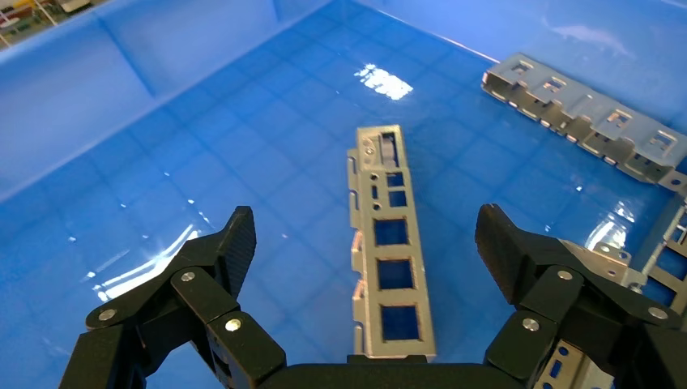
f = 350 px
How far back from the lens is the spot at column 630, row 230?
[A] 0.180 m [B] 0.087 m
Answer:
A
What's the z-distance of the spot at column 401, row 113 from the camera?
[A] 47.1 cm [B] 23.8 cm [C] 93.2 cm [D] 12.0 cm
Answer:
B
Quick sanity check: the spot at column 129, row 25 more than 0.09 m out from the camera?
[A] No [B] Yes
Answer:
B
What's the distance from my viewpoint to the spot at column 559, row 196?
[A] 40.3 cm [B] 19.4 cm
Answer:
B
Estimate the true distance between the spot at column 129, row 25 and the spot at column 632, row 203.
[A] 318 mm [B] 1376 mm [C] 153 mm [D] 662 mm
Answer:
A
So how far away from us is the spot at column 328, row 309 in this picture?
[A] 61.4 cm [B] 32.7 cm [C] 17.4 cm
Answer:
C
